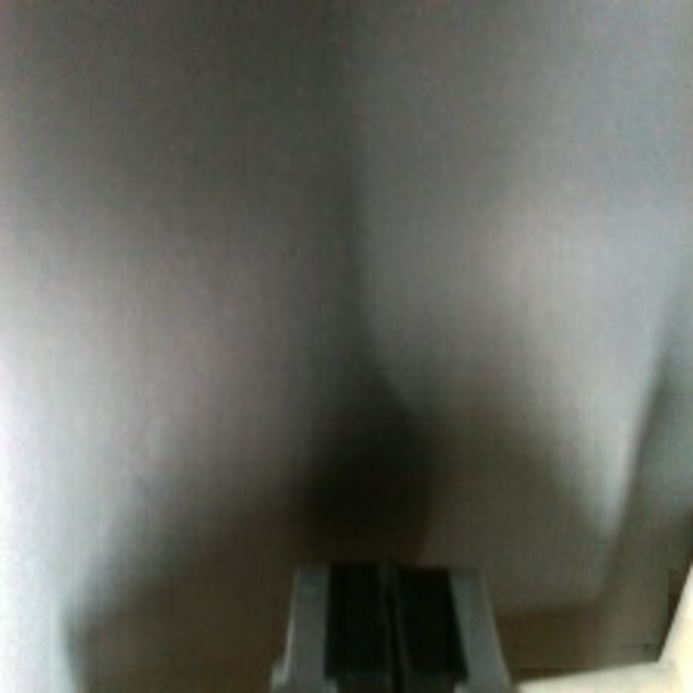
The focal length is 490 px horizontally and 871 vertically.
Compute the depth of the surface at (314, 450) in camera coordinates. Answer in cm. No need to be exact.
Close to 8 cm.
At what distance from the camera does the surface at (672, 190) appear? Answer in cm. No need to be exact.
It's about 7 cm away.
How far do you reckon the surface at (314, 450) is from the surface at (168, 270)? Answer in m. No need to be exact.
Close to 0.03 m.
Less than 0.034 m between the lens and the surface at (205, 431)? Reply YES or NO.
NO
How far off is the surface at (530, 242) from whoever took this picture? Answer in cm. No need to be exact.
I'd say 7 cm.
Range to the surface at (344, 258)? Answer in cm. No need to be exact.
Around 7 cm.
